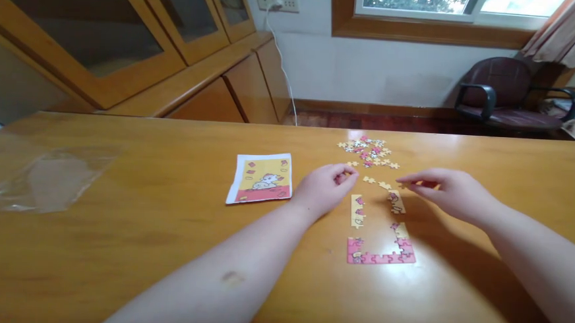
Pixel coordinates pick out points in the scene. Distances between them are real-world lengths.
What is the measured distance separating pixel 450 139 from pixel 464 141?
34mm

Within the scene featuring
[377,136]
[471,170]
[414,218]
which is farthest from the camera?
[377,136]

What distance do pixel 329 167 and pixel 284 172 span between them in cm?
14.7

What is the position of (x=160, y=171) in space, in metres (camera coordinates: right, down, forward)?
(-0.230, 0.024, 0.487)

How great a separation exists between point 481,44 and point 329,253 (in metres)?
1.979

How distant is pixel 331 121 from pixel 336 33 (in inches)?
32.27

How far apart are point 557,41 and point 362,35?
121.6 centimetres

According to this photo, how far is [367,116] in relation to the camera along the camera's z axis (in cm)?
171.9

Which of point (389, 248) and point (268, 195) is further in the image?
point (268, 195)

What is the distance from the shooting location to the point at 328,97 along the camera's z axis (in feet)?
5.706

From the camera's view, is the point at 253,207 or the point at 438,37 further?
the point at 438,37

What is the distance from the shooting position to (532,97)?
3.535ft

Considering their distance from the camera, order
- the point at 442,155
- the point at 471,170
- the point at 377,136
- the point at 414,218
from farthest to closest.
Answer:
the point at 377,136 > the point at 442,155 > the point at 471,170 > the point at 414,218

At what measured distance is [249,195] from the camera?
1.322ft

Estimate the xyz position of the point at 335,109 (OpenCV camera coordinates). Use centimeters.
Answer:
(42.6, -62.2, 178.5)

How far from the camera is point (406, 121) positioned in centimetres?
162.8

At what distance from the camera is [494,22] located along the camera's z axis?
0.975 m

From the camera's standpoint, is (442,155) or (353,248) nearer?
(353,248)

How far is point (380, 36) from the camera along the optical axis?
1.270 m

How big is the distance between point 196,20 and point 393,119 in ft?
5.513

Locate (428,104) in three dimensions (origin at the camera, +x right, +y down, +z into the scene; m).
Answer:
(1.221, -0.686, 1.553)

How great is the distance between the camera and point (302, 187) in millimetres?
325

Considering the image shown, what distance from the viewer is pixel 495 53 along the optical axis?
1.131 meters
